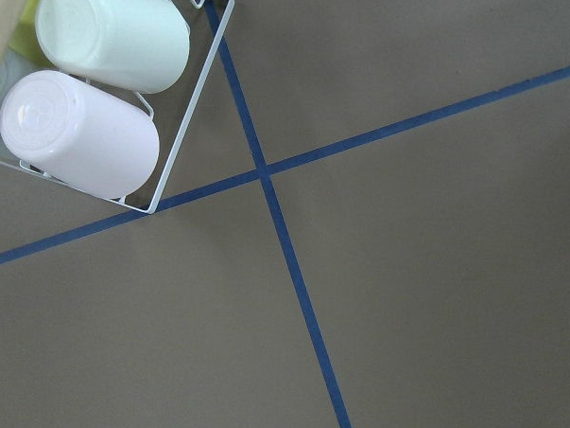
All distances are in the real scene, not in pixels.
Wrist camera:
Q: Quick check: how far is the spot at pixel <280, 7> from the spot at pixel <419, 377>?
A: 37.1 cm
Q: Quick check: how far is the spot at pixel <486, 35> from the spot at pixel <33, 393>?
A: 54.1 cm
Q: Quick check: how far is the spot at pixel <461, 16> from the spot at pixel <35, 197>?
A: 44.5 cm
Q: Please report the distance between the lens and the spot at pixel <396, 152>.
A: 41.1 cm
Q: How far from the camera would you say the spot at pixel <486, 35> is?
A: 41.8 cm
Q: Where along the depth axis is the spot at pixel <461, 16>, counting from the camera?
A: 42.1 cm
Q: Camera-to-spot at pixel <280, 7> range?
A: 43.1 cm
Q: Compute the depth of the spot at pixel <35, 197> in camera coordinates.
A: 42.3 cm
